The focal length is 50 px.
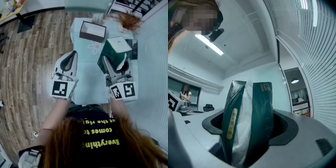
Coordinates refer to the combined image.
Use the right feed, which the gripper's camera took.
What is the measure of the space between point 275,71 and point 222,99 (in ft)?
9.06

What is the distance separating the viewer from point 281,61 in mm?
1707

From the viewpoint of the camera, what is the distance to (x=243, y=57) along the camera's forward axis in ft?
8.51

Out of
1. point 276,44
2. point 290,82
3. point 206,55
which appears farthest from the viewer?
point 290,82

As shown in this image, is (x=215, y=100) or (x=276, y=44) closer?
(x=276, y=44)

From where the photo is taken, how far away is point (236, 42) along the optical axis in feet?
5.68

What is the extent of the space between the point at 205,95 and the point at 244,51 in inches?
118.65

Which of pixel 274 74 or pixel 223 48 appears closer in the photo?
pixel 274 74

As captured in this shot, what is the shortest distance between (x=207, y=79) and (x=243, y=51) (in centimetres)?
239.4

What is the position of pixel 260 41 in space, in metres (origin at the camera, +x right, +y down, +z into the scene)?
(0.366, -1.797, 1.709)

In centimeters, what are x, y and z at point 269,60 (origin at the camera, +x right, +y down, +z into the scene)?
(74.3, -101.1, 196.3)

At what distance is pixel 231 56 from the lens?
2.32 m

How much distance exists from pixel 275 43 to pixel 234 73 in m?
2.30

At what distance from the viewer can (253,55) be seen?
2446mm

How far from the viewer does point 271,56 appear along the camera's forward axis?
1979 millimetres

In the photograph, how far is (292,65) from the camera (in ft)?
5.04

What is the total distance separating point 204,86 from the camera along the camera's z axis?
1.87 meters
